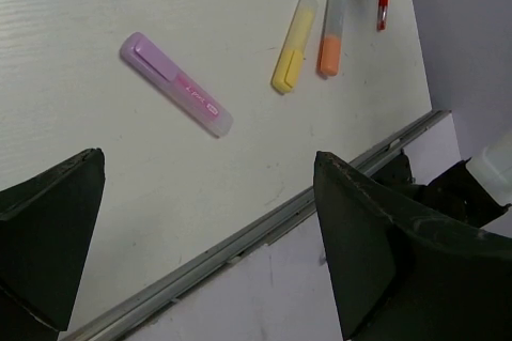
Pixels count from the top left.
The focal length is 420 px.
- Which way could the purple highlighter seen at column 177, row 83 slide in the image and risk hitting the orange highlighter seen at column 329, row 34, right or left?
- Right.
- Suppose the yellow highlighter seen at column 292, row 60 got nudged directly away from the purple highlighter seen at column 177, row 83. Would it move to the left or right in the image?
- Right.
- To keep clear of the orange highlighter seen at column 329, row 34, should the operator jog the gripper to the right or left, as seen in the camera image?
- Left.
